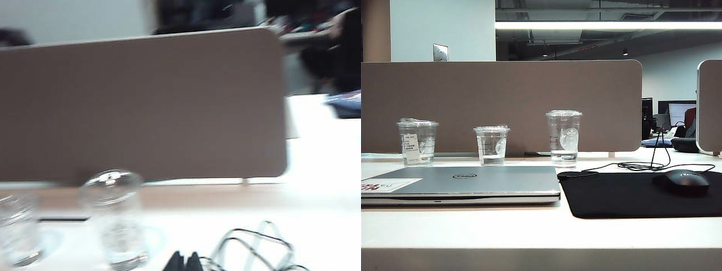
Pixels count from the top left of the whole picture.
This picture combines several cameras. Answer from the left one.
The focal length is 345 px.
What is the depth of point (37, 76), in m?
0.728
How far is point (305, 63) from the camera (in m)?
3.327
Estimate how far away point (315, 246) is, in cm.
58.0
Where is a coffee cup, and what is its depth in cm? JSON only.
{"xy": [14, 228], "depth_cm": 56.1}
